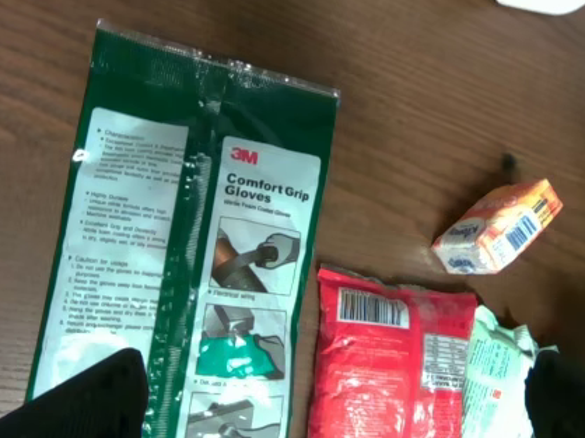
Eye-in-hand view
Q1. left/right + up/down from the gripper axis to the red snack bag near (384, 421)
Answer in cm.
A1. right: 2.9cm; down: 14.6cm

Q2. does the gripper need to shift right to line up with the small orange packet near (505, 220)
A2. yes

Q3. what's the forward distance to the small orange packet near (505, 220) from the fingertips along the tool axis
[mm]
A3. about 180mm

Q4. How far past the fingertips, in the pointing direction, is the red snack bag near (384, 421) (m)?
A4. about 0.108m

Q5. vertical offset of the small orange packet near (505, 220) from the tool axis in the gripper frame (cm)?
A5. down: 5.4cm

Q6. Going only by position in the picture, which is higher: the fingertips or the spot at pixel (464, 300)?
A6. the spot at pixel (464, 300)

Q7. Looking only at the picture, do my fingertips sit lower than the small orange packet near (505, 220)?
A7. yes

